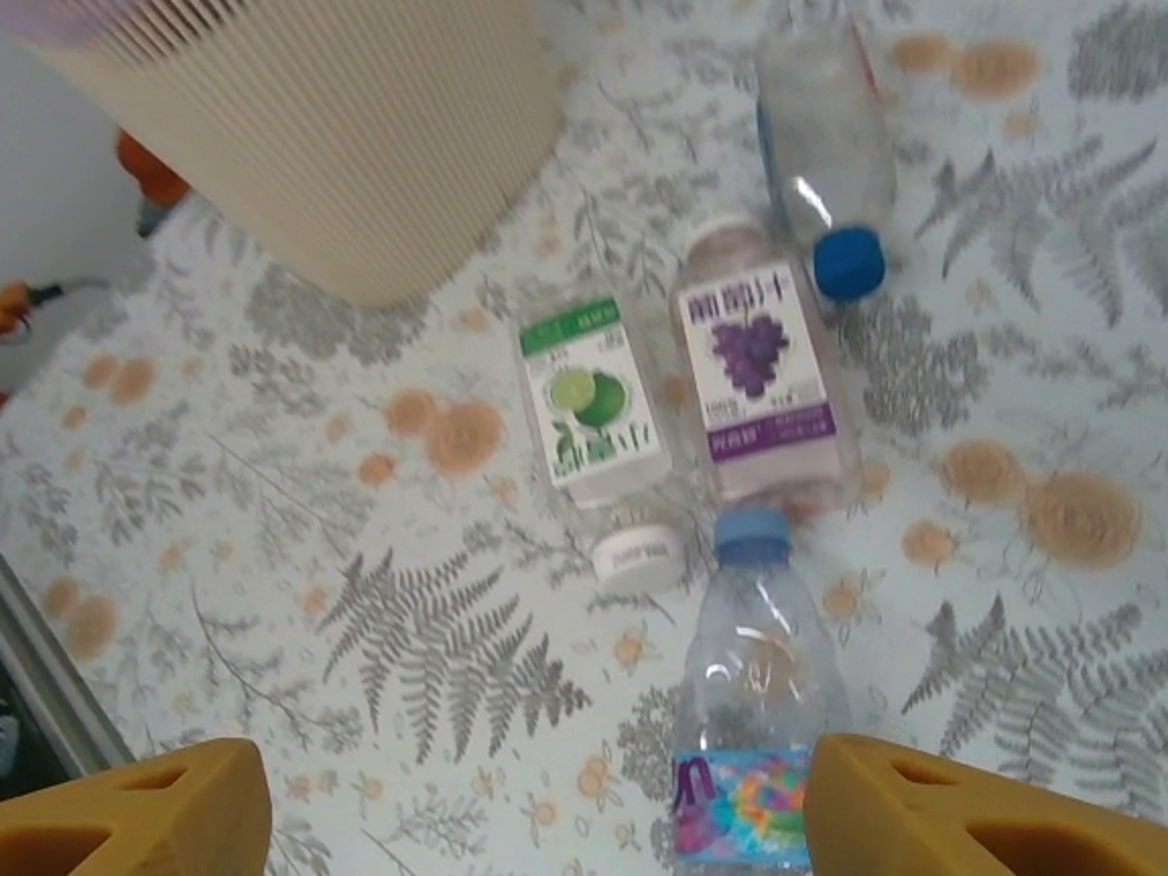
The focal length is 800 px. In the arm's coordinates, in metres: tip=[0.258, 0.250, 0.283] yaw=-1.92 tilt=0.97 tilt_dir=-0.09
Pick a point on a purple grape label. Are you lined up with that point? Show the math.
Purple grape label: at (803, 425)
Where the gripper would land if lowered straight down: (759, 848)
Gap right in the picture ~ 0.038 m
Gap up in the picture ~ 0.161 m
Picture right, in the arm's axes = (cos(yaw), sin(yaw)) = (cos(-1.92), sin(-1.92)) = (-0.342, -0.940)
Picture up, in the arm's axes = (-sin(yaw), cos(yaw)) = (0.940, -0.342)
Move = gap right * picture right + gap up * picture up = 0.038 * (-0.342, -0.940) + 0.161 * (0.940, -0.342) = (0.138, -0.091) m
New position = tip + move = (0.258, 0.250) + (0.138, -0.091) = (0.396, 0.159) m
Distance to move = sqrt(0.138**2 + (-0.091)**2) = 0.165 m
Lined up (within 0.02 m)? 0.165 >= 0.02, so no
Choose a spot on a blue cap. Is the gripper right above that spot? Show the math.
Blue cap: at (848, 253)
Where the gripper would land if lowered straight down: (759, 848)
Gap right in the picture ~ 0.070 m
Gap up in the picture ~ 0.245 m
Picture right, in the arm's axes = (cos(yaw), sin(yaw)) = (cos(-1.92), sin(-1.92)) = (-0.342, -0.940)
Picture up, in the arm's axes = (-sin(yaw), cos(yaw)) = (0.940, -0.342)
Move = gap right * picture right + gap up * picture up = 0.070 * (-0.342, -0.940) + 0.245 * (0.940, -0.342) = (0.206, -0.150) m
New position = tip + move = (0.258, 0.250) + (0.206, -0.150) = (0.464, 0.100) m
Distance to move = sqrt(0.206**2 + (-0.150)**2) = 0.255 m
Lined up (within 0.02 m)? 0.255 >= 0.02, so no
